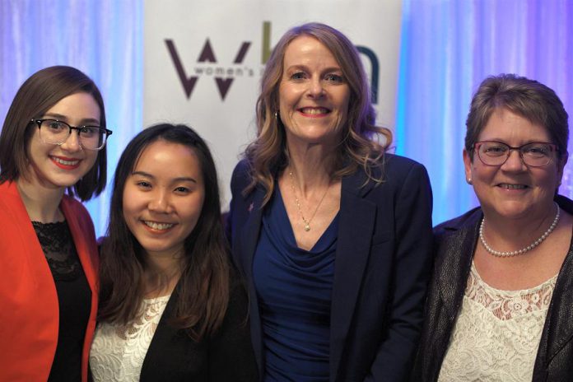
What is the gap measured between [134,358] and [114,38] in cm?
281

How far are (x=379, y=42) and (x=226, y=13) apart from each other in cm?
94

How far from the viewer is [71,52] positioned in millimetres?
4438

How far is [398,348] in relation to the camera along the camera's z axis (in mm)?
2273

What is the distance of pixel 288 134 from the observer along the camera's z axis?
101 inches

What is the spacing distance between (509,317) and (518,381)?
0.21 meters

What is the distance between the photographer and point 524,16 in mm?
4027

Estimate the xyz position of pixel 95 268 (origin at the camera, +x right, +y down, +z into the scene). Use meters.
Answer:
(-0.75, 0.31, 2.48)

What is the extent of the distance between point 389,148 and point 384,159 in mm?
127

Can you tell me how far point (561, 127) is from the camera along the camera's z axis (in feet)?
7.09

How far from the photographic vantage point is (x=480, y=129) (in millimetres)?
2254

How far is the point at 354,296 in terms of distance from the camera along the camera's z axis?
88.7 inches

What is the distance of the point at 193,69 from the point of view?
12.6ft

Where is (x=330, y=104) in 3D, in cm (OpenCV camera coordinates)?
(17, -33, 240)

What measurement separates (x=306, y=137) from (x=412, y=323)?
0.80 meters

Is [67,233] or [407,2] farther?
[407,2]

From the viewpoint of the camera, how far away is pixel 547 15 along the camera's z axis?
4.00 metres

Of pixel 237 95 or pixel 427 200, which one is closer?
pixel 427 200

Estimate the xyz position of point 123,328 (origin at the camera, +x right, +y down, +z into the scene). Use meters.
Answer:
(-0.61, 0.52, 2.36)

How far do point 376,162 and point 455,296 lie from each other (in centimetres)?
57
